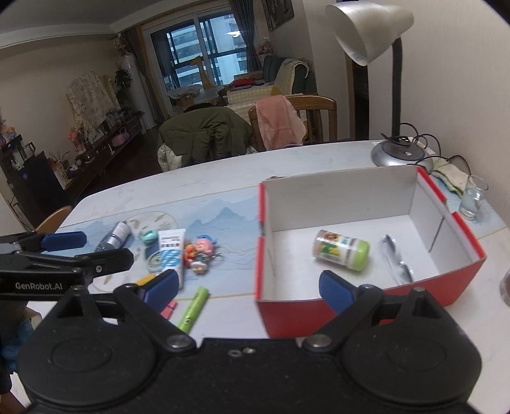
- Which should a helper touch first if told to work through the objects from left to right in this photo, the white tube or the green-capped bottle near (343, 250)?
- The white tube.
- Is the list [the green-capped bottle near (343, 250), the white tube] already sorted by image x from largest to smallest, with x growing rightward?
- Yes.
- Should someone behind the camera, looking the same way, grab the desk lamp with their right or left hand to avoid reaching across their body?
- Right.
